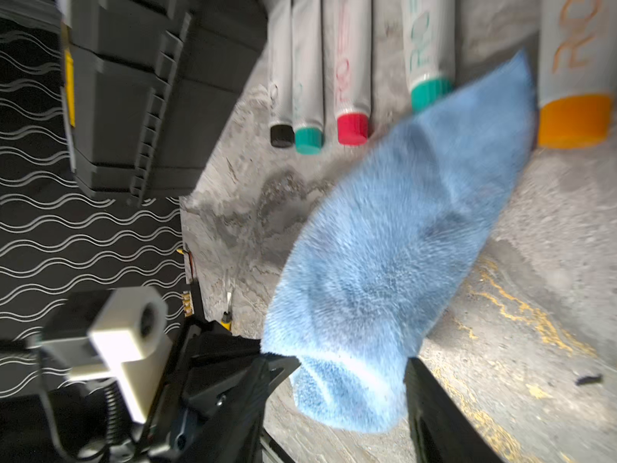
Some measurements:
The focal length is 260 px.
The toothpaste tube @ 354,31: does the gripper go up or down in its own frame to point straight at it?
up

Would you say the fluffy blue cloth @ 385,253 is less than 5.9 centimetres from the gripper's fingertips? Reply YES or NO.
NO

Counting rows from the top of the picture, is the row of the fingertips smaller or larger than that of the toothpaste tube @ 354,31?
larger

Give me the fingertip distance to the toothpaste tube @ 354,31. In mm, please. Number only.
249

